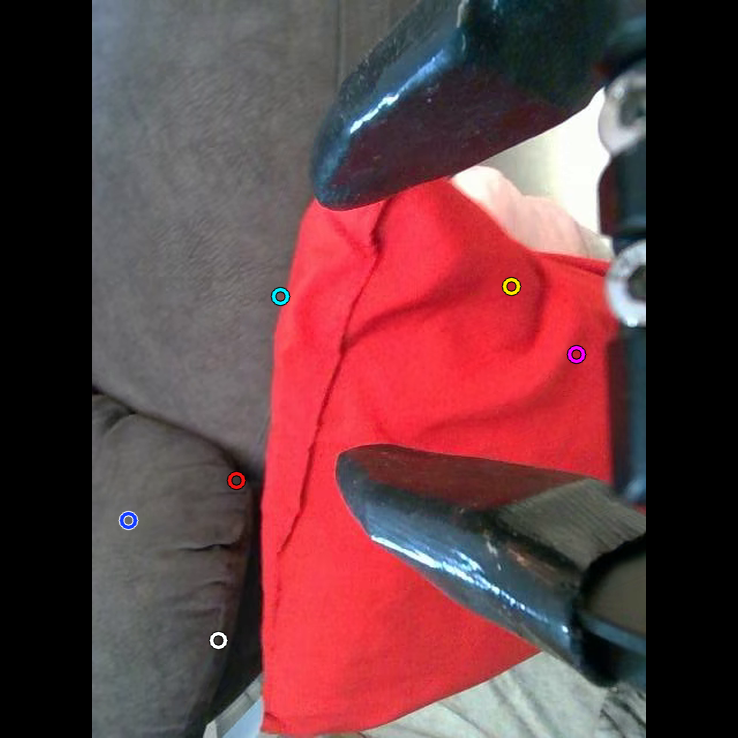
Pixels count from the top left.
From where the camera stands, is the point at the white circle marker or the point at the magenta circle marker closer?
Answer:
The point at the magenta circle marker.
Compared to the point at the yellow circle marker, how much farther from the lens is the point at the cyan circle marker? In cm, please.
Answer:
12.0cm.
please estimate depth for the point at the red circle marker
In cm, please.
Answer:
34.1cm.
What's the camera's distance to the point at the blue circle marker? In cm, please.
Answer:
30.5cm.
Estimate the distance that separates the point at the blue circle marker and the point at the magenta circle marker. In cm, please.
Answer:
29.0cm.
